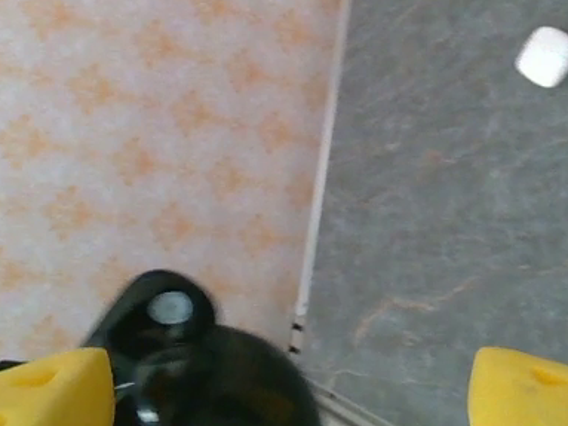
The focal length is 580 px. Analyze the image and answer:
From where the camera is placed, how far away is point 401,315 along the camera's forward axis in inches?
23.62

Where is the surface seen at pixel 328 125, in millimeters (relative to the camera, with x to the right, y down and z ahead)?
(57, -113, 739)

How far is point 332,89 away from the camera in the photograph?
0.739 metres

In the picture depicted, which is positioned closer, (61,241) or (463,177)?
(463,177)

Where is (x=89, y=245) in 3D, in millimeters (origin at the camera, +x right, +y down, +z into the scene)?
(-222, 36, 670)

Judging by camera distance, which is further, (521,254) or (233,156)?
(233,156)

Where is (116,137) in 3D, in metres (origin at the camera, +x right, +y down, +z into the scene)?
(-0.196, -0.089, 0.673)

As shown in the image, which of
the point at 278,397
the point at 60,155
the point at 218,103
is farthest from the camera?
the point at 218,103

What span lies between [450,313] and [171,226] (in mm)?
349

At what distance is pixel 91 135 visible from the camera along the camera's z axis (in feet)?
2.156

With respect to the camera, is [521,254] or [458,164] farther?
[458,164]

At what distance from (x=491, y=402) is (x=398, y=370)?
53.0cm

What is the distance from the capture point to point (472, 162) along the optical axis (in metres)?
0.543

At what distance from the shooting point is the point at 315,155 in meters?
0.827

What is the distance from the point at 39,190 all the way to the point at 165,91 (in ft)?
0.610

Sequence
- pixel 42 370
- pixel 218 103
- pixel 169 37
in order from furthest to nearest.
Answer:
pixel 218 103 > pixel 169 37 > pixel 42 370

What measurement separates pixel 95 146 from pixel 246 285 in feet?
0.889

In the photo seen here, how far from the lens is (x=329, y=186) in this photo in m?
0.721

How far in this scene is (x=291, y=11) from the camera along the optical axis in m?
0.784

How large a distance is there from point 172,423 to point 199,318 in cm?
2.3

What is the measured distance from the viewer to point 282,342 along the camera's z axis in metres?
0.827

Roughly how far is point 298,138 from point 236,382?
71.3cm

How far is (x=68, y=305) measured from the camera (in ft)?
2.180
